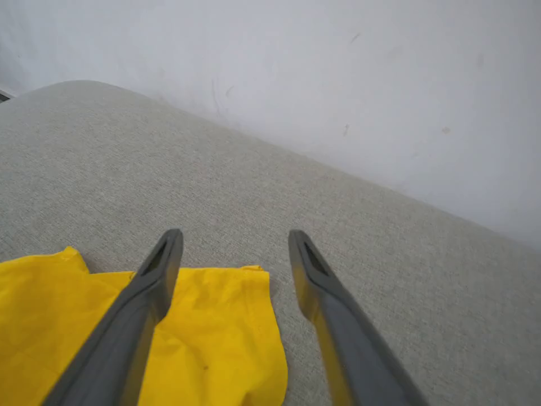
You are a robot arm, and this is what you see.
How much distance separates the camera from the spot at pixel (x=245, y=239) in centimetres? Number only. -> 24.8
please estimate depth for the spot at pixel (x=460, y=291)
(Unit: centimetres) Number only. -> 25.0
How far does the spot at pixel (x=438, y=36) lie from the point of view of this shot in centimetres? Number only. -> 33.7
